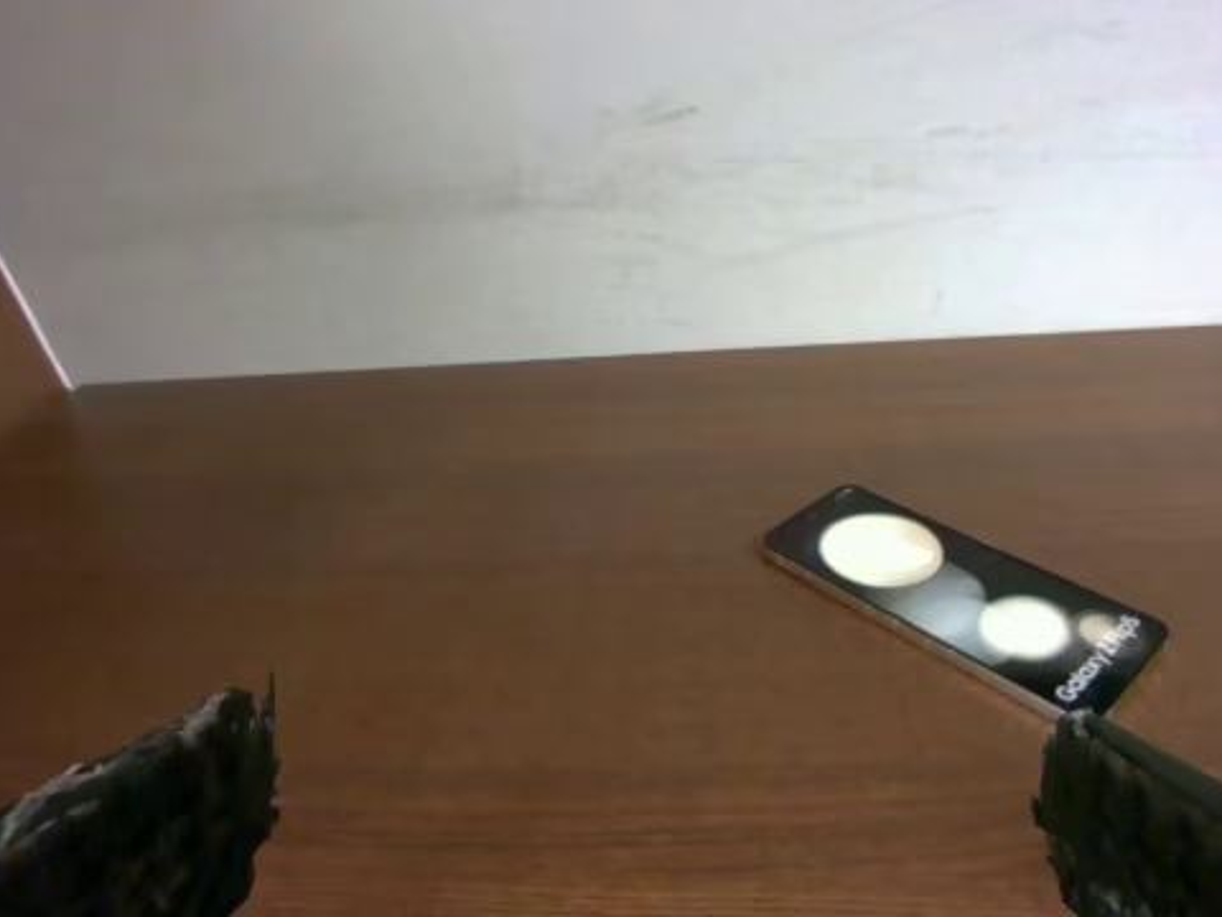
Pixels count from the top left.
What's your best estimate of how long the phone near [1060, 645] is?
About 0.171 metres
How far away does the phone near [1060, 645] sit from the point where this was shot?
About 0.334 metres
